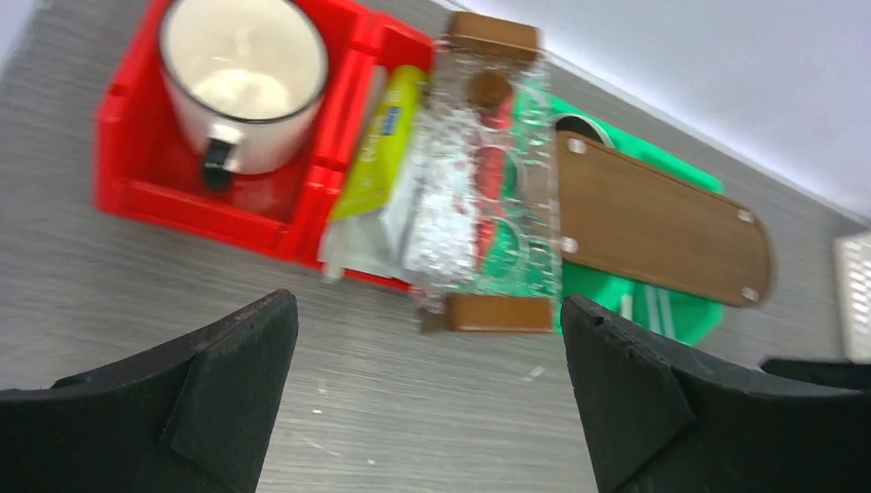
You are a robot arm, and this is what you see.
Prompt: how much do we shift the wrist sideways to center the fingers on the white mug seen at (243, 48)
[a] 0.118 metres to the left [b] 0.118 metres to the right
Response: a

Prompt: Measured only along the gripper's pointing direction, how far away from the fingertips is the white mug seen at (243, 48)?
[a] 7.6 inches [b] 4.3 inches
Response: a

